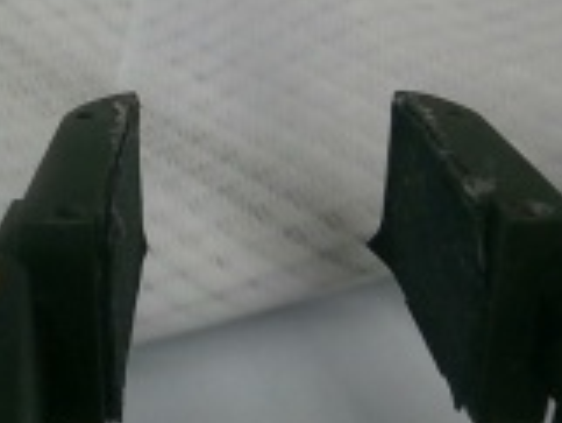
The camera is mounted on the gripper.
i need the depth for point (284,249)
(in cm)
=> Around 15.2 centimetres
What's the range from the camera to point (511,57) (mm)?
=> Around 165 millimetres
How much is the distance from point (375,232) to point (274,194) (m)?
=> Around 0.023 metres
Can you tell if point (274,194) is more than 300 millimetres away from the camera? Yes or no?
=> No
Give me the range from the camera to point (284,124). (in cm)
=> Around 16.3 centimetres
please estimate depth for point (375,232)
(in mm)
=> Around 148 millimetres
